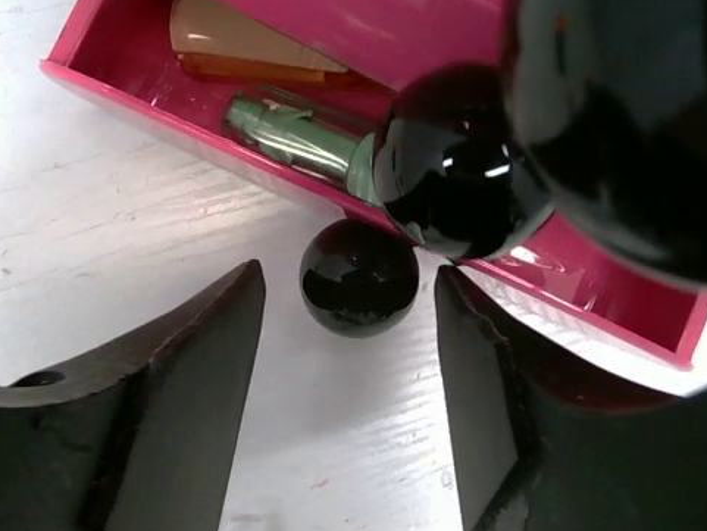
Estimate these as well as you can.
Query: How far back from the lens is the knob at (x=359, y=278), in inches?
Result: 5.3 in
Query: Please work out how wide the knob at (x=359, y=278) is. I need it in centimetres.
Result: 2.8 cm
